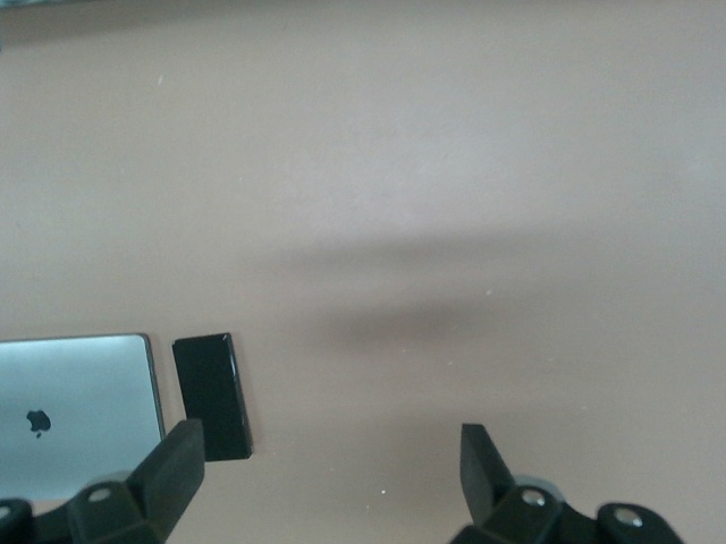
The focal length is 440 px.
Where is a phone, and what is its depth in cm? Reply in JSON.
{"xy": [205, 362], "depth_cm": 52.1}
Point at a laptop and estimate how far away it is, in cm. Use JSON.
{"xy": [79, 397], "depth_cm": 53.6}
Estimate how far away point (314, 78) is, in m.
0.47
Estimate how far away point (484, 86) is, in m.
0.46
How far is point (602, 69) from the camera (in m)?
0.45
